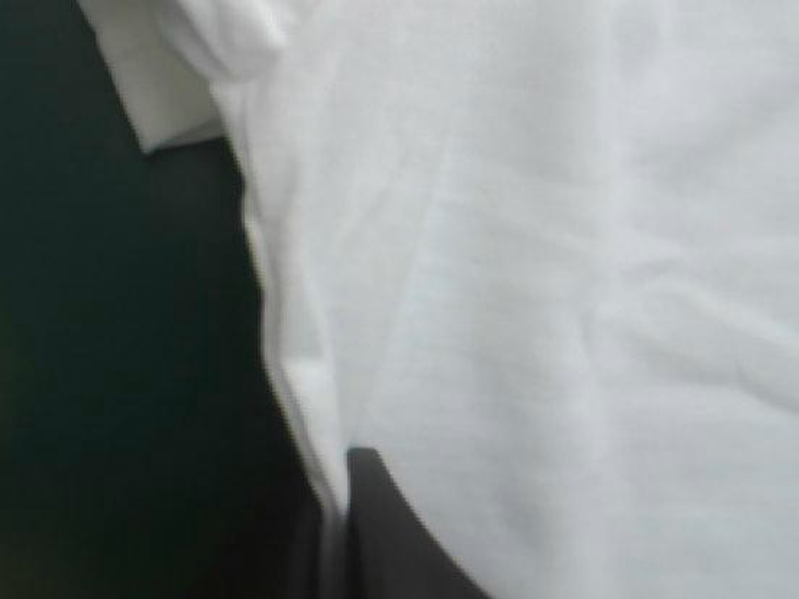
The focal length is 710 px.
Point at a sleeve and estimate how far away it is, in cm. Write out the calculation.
Location: (167, 100)
Edges: (114, 82), (178, 55)
Size in the image = √((178 − 114)² + (82 − 55)²) = 69 px
Physical size ≈ 1.1 cm
Distance from the camera = focal length × physical size ÷ size in the image = 710 × 1.1 ÷ 69 = 11.3 cm
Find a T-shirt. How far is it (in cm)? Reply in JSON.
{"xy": [520, 210], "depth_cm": 13.0}
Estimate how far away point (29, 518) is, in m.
0.118
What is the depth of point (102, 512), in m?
0.120
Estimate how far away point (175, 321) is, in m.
0.118
